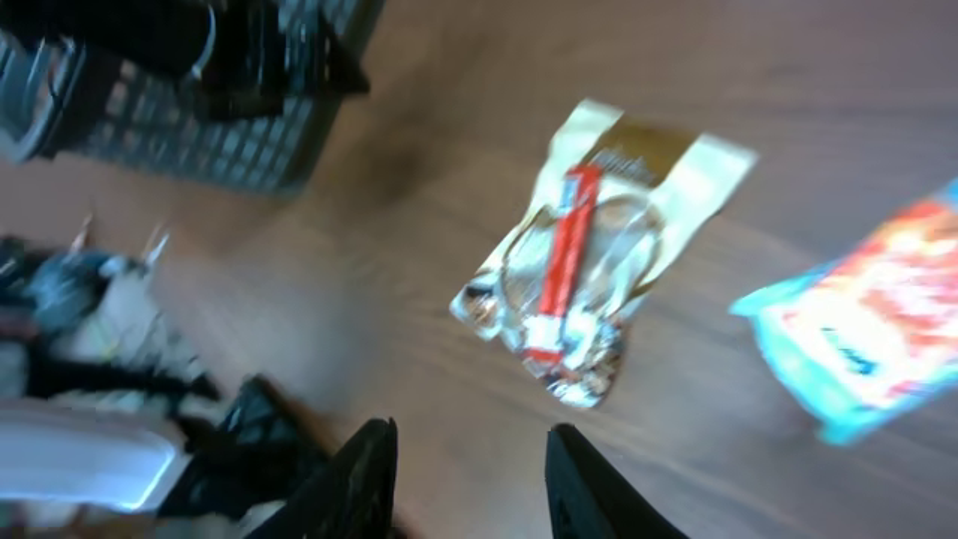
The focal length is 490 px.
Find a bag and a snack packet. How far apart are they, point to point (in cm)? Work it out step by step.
Bag: pixel (590, 246), depth: about 38.1 cm
Snack packet: pixel (883, 313), depth: about 19.5 cm
Difference in the image plane: about 8.3 cm
Depth difference = 38.1 - 19.5 = 18.6 cm
Total distance = sqrt(difference in the image plane^2 + depth difference^2) = sqrt(8.3^2 + 18.6^2) = 20.4 cm
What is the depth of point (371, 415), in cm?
50.9
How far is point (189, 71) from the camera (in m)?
0.319
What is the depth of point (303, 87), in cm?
34.1
